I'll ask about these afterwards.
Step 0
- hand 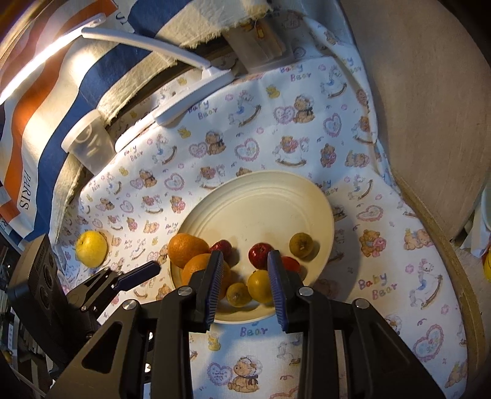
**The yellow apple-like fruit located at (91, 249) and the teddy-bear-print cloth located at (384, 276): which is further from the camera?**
yellow apple-like fruit

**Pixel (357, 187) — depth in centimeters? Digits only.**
23.7

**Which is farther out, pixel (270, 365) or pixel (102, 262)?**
pixel (102, 262)

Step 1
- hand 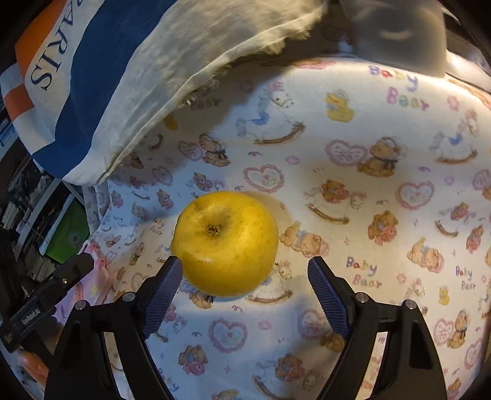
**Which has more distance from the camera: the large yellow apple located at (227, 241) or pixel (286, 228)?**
pixel (286, 228)

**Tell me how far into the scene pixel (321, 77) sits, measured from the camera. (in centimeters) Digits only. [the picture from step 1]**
7.9

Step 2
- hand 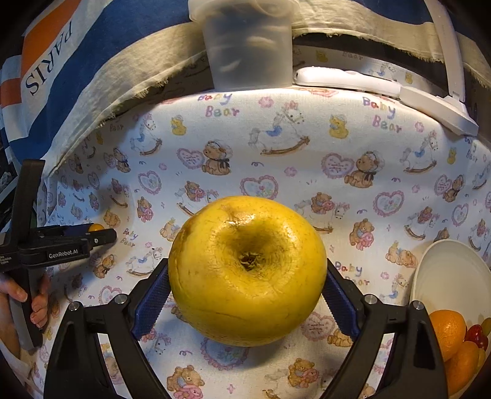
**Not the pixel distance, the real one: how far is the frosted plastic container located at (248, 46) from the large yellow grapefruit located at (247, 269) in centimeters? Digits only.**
15.9

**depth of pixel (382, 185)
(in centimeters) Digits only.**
13.8

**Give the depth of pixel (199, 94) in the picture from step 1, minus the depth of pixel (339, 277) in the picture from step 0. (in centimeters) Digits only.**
-4.5

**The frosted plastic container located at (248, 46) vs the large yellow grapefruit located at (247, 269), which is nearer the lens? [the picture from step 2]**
large yellow grapefruit

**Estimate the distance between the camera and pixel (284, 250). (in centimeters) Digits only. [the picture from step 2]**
8.0

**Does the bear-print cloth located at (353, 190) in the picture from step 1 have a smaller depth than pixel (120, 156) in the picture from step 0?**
yes

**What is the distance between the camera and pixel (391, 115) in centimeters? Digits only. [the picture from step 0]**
15.8

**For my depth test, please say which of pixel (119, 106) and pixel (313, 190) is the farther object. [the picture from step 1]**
pixel (313, 190)

